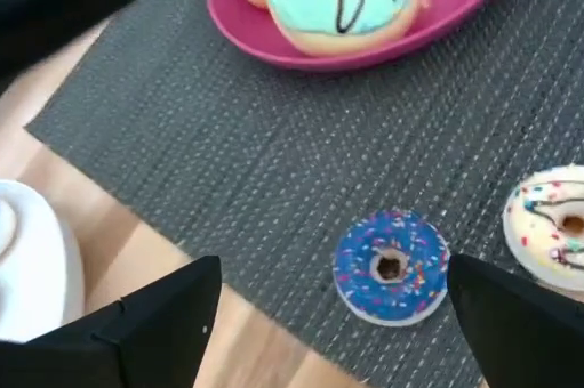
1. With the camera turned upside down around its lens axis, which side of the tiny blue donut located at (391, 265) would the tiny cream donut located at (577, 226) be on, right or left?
left
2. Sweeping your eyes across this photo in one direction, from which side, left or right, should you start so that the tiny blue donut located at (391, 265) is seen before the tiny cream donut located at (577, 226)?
left
